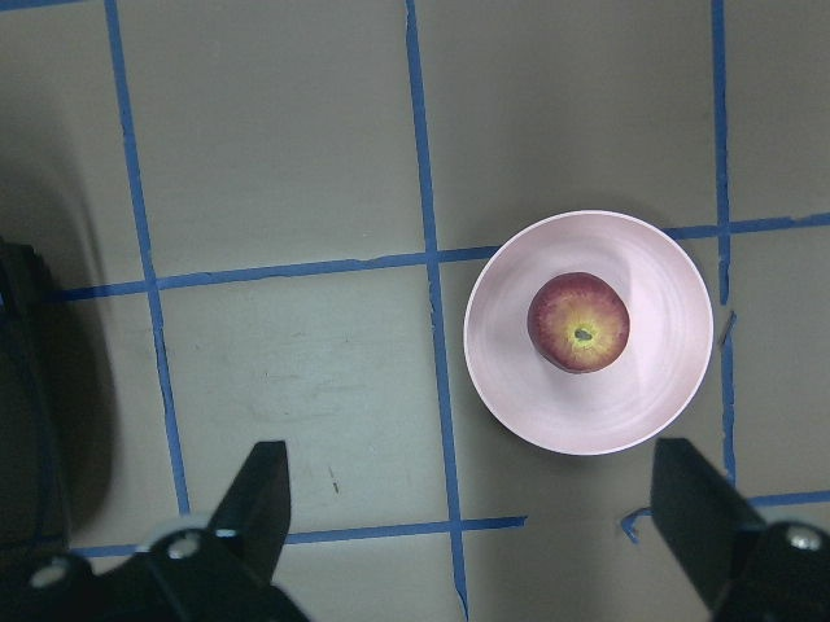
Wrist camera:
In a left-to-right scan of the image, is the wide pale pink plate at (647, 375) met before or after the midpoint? after
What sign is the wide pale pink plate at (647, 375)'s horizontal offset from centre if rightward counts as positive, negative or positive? positive
